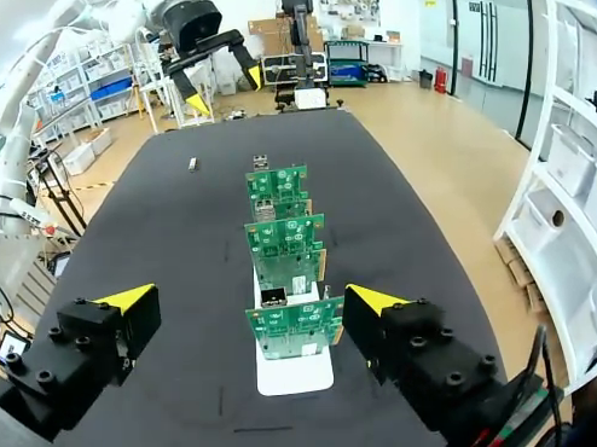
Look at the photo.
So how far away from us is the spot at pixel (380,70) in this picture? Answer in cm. Approx. 342.0 cm
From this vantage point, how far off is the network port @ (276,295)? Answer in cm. Approx. 15.1 cm
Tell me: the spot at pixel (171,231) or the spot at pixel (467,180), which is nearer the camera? The spot at pixel (171,231)
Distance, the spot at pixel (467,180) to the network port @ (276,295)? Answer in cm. Approx. 207.1 cm
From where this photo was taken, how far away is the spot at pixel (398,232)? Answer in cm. Approx. 38.7 cm
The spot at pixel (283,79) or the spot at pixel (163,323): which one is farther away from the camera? The spot at pixel (283,79)
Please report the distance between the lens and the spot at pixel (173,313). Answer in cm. Approx. 29.4 cm
